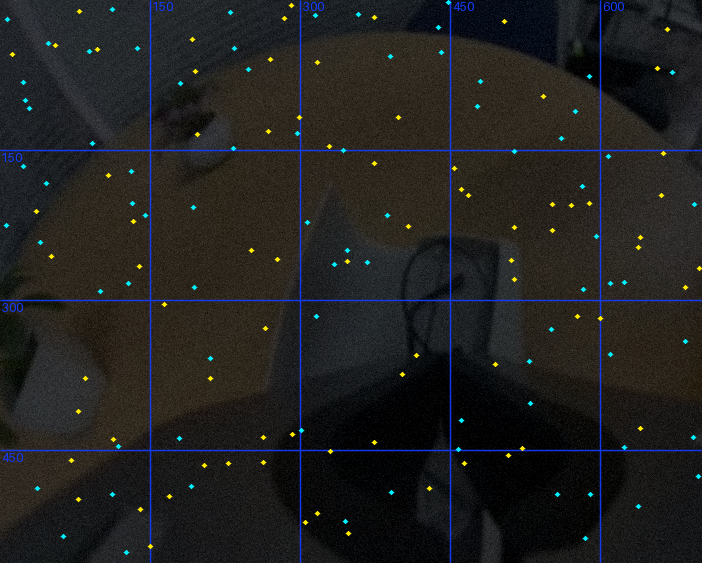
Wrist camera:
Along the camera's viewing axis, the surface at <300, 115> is 303 mm out.
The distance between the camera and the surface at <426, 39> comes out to 329 mm.
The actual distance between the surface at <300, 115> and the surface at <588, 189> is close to 306 mm.
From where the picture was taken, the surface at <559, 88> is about 202 mm away.
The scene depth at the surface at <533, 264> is 148 mm.
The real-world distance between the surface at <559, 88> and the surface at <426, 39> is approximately 240 mm.
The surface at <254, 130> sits 316 mm from the camera.
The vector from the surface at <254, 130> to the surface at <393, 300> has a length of 277 mm.
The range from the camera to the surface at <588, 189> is 151 mm.
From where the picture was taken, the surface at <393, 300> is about 167 mm away.
